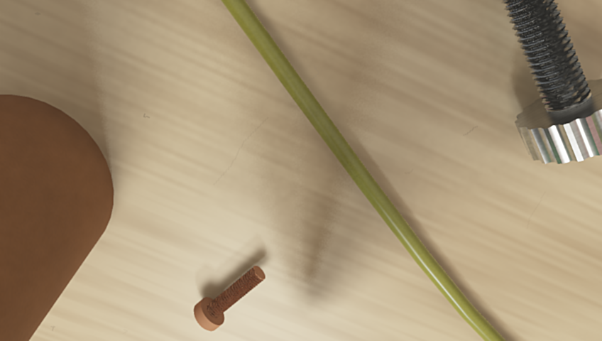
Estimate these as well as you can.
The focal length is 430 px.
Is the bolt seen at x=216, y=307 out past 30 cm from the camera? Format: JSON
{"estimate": false}

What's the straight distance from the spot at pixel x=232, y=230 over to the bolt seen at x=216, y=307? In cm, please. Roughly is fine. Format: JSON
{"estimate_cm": 3}

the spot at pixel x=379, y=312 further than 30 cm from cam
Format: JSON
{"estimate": false}

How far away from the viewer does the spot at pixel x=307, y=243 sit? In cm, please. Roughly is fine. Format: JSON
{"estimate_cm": 15}

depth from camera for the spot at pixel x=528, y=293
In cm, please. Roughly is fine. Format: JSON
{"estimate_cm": 16}

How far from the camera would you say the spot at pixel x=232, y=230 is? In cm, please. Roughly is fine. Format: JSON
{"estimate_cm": 15}

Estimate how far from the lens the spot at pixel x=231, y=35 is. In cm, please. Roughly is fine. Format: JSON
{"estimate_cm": 13}

